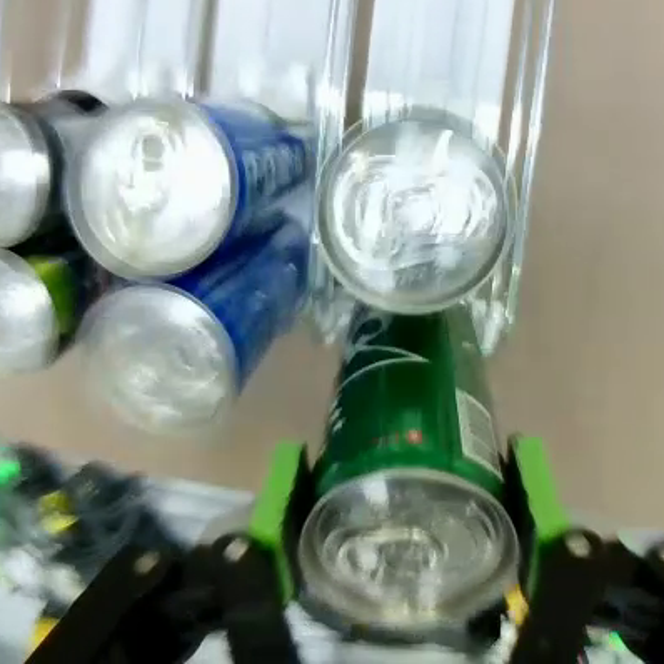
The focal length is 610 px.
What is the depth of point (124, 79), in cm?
27.4
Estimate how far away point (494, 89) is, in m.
0.274
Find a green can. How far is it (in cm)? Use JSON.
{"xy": [409, 543], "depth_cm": 11.5}
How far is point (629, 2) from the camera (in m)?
0.267
